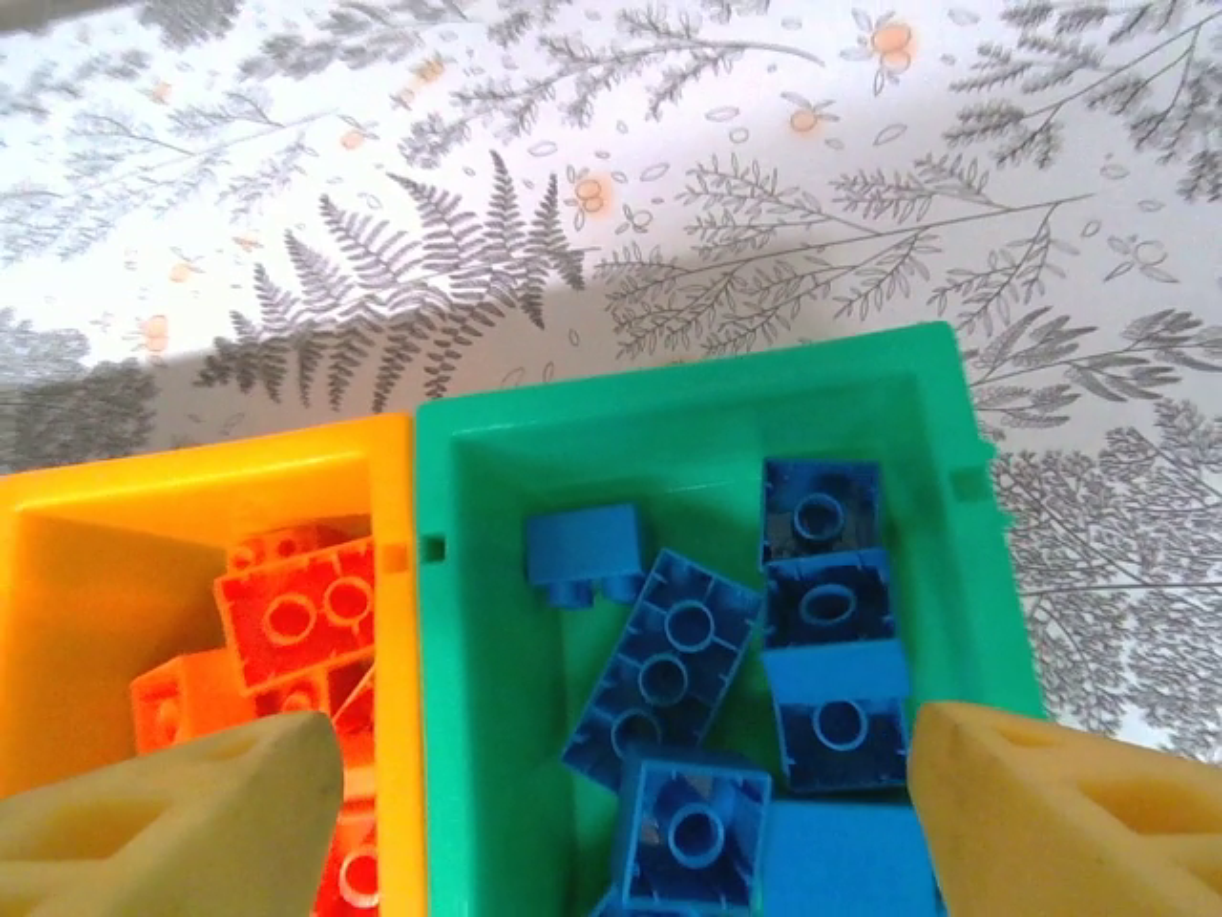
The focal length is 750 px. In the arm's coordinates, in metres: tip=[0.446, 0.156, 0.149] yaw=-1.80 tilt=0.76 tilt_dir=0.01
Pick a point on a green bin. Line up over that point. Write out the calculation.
Green bin: at (688, 381)
Spot straight below the gripper: (714, 710)
Offset right in the image ≈ 0.003 m
Offset up in the image ≈ 0.070 m
Image right, in the arm's axes = (cos(yaw), sin(yaw)) = (cos(-1.80), sin(-1.80)) = (-0.227, -0.974)
Image up, in the arm's axes = (-sin(yaw), cos(yaw)) = (0.974, -0.227)
Move = offset right × image right + offset up × image up = 0.003 × (-0.227, -0.974) + 0.070 × (0.974, -0.227) = (0.067, -0.019) m
Goal = tip + move = (0.446, 0.156) + (0.067, -0.019) = (0.513, 0.137) m
Distance to move = √(0.067² + (-0.019)²) = 0.070 m
Already lined up (within 0.02 m)? 0.070 ≥ 0.02, so no
